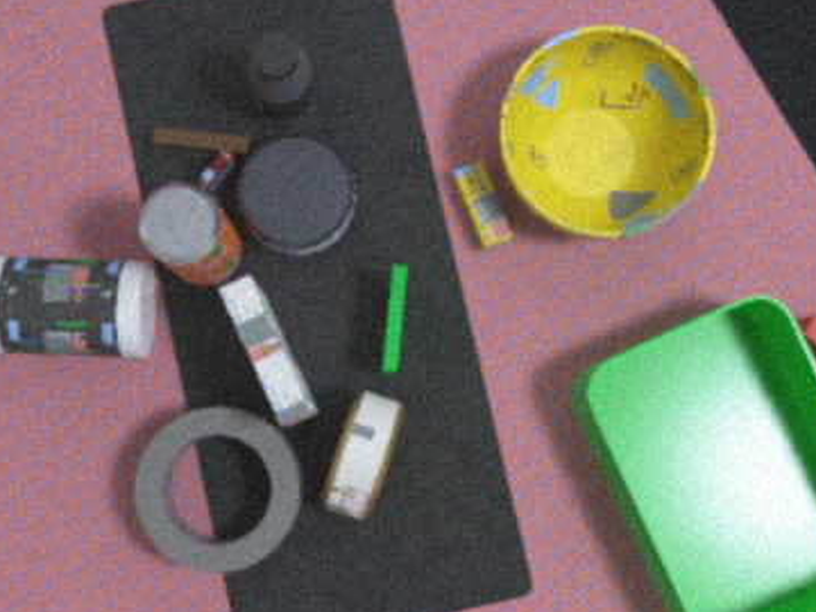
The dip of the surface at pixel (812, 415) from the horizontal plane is 89 deg.
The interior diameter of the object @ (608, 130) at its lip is 14 centimetres.
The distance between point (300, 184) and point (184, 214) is 13 centimetres.
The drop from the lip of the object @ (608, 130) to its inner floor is 8 centimetres.
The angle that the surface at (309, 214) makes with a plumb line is 90 deg.
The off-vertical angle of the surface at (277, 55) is 90 deg.
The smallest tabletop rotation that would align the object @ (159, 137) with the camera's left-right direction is 6 deg.
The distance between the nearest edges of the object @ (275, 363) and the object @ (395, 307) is 5 centimetres.
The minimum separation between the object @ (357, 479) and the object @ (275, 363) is 2 centimetres.
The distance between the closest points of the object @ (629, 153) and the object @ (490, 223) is 2 centimetres.
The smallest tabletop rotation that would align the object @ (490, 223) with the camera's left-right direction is 68 deg.
